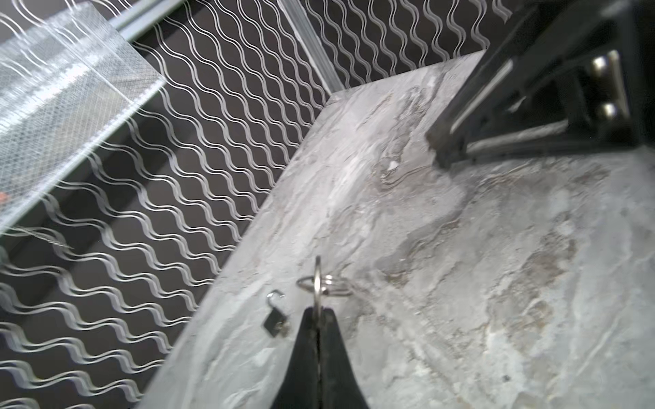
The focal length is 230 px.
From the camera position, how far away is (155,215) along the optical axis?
0.460 metres

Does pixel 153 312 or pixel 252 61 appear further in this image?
pixel 252 61

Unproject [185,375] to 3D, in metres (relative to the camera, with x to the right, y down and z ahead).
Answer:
(-0.233, 0.296, 0.392)

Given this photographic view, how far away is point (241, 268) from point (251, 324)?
0.126 m

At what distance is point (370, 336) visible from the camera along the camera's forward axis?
277 mm

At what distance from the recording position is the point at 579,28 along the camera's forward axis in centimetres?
8.7

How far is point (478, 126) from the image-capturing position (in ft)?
0.396

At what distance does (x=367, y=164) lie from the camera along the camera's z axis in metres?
0.461

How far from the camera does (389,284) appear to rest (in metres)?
0.300

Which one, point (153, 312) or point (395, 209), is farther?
point (153, 312)

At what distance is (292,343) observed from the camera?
0.325 m

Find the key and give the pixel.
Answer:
(317, 283)

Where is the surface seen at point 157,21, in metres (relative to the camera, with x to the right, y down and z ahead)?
(-0.303, -0.292, 0.421)

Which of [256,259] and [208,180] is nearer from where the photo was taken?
[256,259]

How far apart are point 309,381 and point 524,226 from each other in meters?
0.305

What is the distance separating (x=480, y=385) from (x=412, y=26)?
639 mm

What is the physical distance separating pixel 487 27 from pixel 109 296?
0.895m

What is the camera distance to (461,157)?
133mm
